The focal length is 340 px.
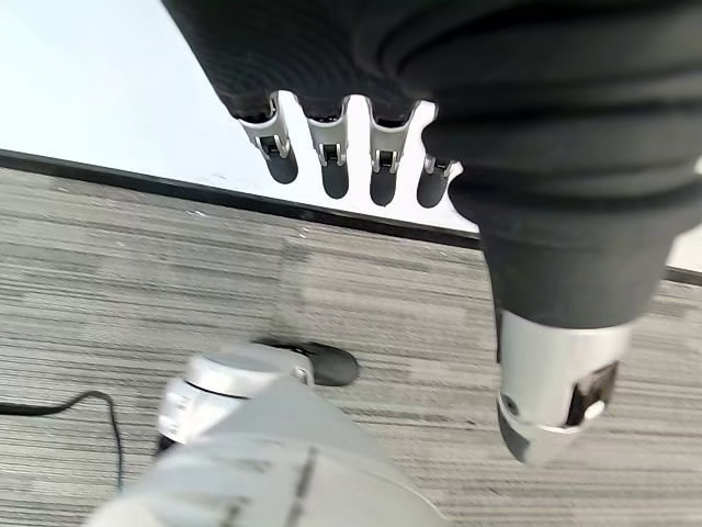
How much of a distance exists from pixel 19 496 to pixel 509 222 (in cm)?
73.9

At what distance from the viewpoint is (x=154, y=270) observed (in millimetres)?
566

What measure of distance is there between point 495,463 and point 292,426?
0.54 meters

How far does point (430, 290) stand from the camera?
25.17 inches

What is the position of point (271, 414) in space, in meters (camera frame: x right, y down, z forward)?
(-0.056, 0.085, 0.221)

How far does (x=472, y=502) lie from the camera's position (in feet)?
1.94

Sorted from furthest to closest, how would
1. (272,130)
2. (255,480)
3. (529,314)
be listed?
1. (255,480)
2. (272,130)
3. (529,314)

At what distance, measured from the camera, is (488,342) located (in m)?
0.64

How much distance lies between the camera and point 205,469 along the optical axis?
0.533 feet

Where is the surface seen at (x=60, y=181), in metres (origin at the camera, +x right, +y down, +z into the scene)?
(-0.487, -0.164, 0.566)

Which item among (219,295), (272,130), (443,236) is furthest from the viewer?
(443,236)

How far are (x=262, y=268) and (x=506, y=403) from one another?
550 mm

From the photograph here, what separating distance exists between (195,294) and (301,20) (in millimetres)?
573

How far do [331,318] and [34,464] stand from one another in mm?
481

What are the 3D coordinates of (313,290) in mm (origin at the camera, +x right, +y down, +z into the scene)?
(-79, 15, 602)

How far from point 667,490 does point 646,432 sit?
0.12 m

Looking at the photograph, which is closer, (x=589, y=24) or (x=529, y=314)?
(x=589, y=24)

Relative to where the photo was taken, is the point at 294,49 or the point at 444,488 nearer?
the point at 294,49

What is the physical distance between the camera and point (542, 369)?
0.237 ft

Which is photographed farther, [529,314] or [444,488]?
[444,488]

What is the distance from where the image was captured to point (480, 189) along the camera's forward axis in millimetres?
65

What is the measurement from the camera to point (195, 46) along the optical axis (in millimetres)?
74

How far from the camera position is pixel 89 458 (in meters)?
0.51
